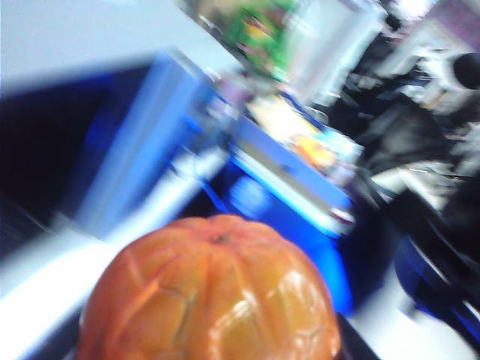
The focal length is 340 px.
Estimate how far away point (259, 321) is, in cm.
7.2
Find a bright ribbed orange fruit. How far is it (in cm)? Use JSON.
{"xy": [215, 288], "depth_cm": 7.5}
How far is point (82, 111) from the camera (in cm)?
26.0
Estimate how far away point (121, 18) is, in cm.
24.3
